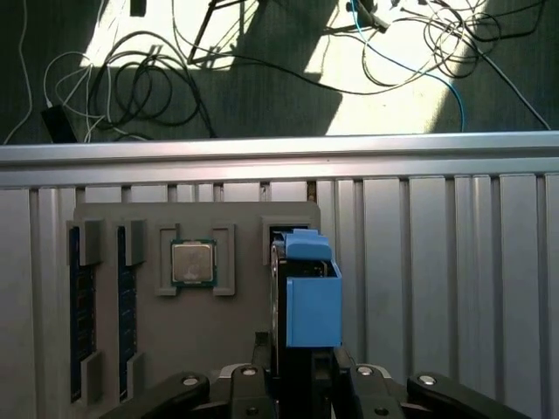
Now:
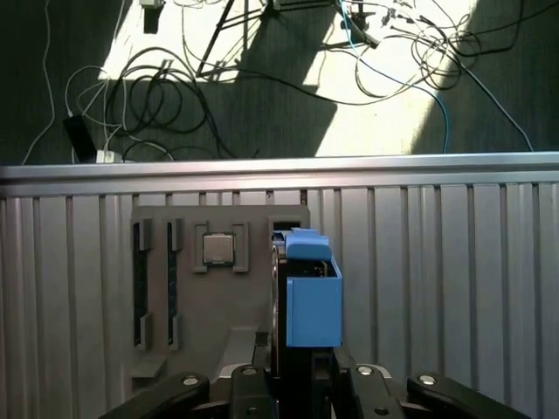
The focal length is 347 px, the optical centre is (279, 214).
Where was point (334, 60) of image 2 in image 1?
[338, 46]
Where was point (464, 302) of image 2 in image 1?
[531, 335]
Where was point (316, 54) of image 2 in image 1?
[319, 39]
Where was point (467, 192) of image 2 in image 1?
[535, 184]
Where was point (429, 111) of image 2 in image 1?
[443, 101]
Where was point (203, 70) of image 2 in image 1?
[196, 56]
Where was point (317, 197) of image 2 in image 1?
[330, 191]
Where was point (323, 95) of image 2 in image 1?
[327, 84]
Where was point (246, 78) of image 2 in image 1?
[243, 66]
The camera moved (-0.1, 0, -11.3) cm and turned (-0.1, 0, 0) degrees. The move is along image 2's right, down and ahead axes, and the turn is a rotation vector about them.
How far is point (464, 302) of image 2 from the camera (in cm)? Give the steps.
In image 1: (531, 335)
Lens distortion: small
Without the rotation = (531, 335) rotated by (0.1, 0, 0) degrees = (531, 334)
Disparity in x = 531 - 464 = 67 px
Pixels from centre = 531 - 279 = 252 px
Depth = (focal length · move right - pixels from centre · move ahead) / disparity = (347 · (-0.1) - 252 · (-11.3)) / 67 = (-34.7 - (-2847.6)) / 67 = 2812.9 / 67 = 42.0 cm
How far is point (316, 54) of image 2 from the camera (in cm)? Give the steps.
In image 1: (319, 39)
Lens distortion: small
Without the rotation = (319, 39) rotated by (0.1, 0, 0) degrees = (319, 38)
Disparity in y = 38 - 54 = -16 px
Pixels from centre = 38 - 214 = -176 px
Depth = (focal length · move down - pixels from centre · move ahead) / disparity = (347 · 0 - (-176) · (-11.3)) / (-16) = (0 - 1988.8) / (-16) = -1988.8 / (-16) = 124.3 cm
